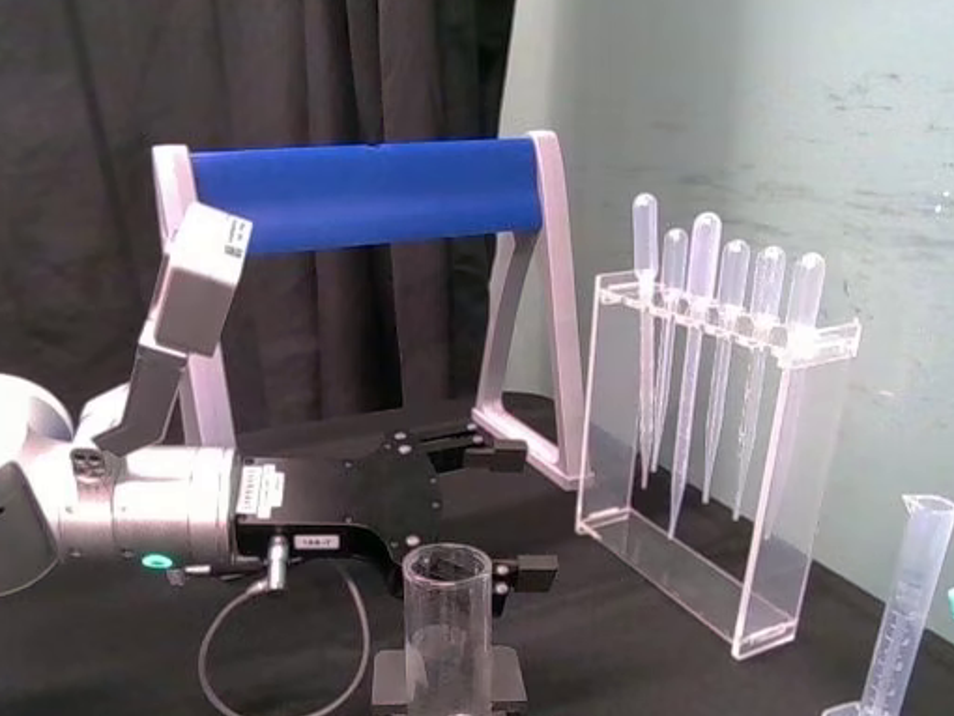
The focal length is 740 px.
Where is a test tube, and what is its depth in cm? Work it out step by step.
Position in the image: (462, 700)
Edge pixels: (407, 683), (489, 682)
Apparent size = √((489 − 407)² + (683 − 682)²) = 82 px
Actual size ≈ 1.6 cm
Depth = focal length × actual size ÷ apparent size = 740 × 1.6 ÷ 82 = 14.4 cm
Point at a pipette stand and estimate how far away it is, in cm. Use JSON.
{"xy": [751, 606], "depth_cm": 40.5}
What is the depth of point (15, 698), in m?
0.41
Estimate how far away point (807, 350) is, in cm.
35.4
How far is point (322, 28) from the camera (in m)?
0.92
